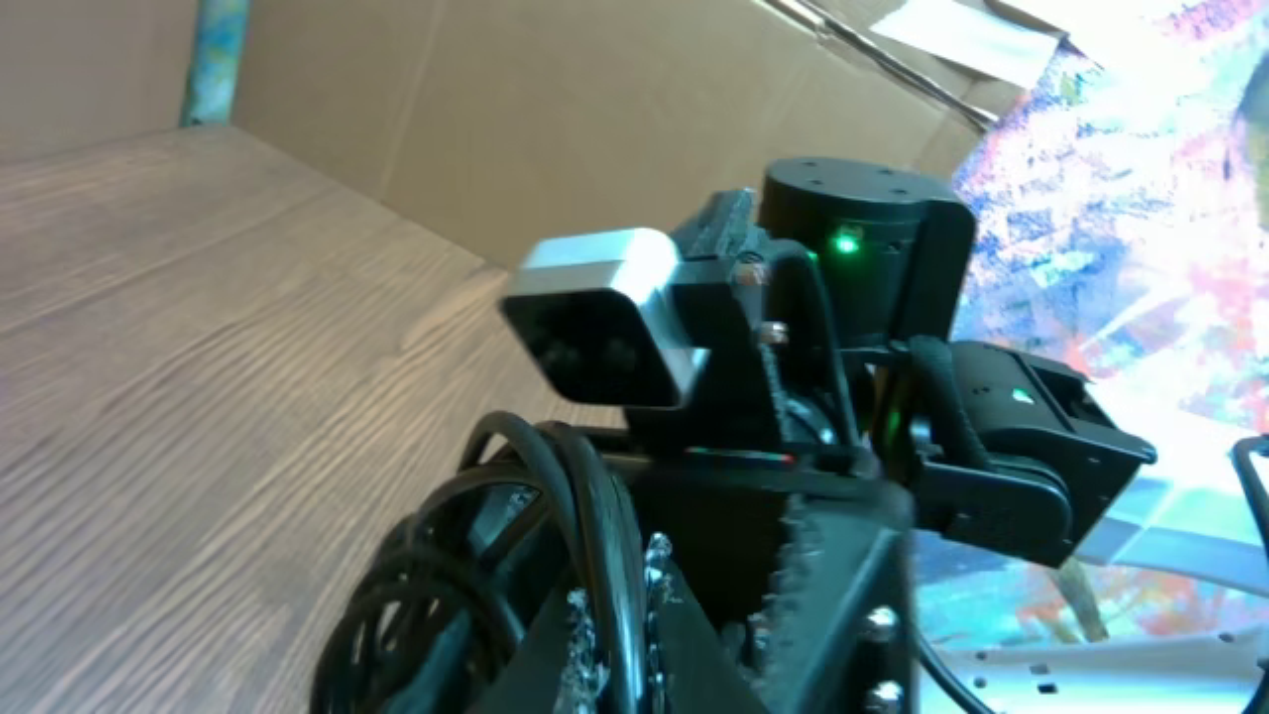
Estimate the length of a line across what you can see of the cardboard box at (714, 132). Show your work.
Real span ~ 87.3 cm
Endpoints: (252, 132), (978, 132)
Span in the image = 978 - 252 = 726 px
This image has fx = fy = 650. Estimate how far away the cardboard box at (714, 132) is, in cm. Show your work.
Depth = focal length * real span / span in the image = 650 * 87.3 / 726 = 78.2 cm
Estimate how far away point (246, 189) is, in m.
0.72
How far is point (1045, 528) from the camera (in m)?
0.22
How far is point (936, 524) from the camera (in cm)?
22.1
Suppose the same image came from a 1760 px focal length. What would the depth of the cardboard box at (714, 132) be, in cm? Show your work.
Depth = focal length * real span / span in the image = 1760 * 87.3 / 726 = 211.6 cm
